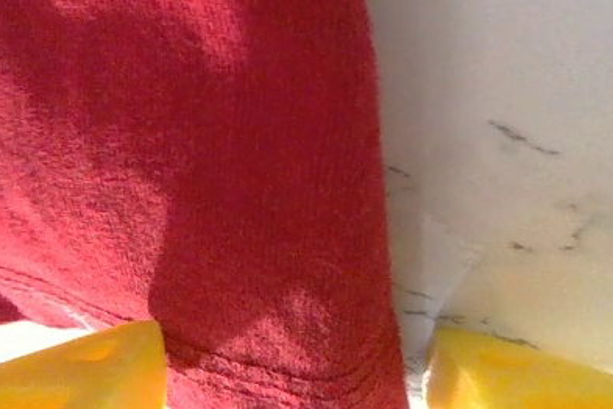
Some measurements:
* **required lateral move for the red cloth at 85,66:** Left
